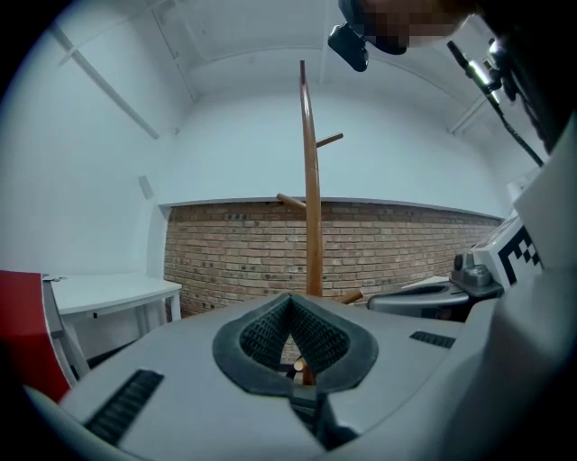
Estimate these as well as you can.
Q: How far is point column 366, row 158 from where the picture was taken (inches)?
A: Approx. 38.8 inches.
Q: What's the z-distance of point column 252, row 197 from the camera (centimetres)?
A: Approx. 96.7 centimetres.
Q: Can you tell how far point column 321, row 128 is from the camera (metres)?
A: Approx. 1.049 metres.
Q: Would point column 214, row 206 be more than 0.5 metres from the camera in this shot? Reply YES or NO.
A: YES.
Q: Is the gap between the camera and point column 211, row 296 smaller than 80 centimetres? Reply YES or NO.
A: NO.
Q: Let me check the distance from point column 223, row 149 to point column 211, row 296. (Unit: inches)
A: Approx. 50.3 inches.
